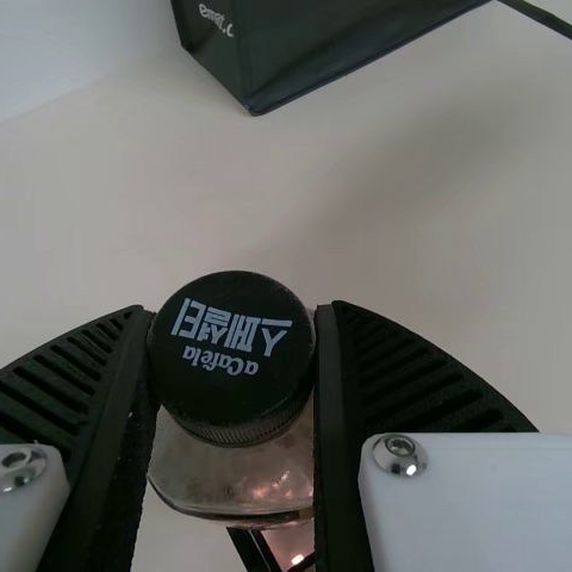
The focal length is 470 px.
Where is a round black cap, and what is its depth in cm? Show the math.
Pixel: (231, 339)
Endpoints: (231, 271), (231, 445)
Size in pixels = 445 - 271 = 174 px
Real size ≈ 4.3 cm
Distance from the camera = focal length × real size / size in pixels = 470 × 4.3 / 174 = 11.6 cm
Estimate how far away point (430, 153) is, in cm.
33.9
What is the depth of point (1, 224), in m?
0.335
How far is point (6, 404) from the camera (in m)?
0.085
